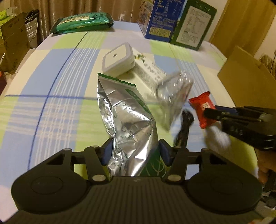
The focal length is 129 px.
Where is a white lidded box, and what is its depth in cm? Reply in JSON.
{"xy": [119, 59], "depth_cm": 20.8}
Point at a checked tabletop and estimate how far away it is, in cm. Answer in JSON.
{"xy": [60, 110], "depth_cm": 17.9}
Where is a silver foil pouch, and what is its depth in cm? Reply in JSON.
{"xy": [126, 117], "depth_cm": 13.6}
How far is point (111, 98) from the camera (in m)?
0.15
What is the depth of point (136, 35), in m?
0.38
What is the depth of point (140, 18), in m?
0.42
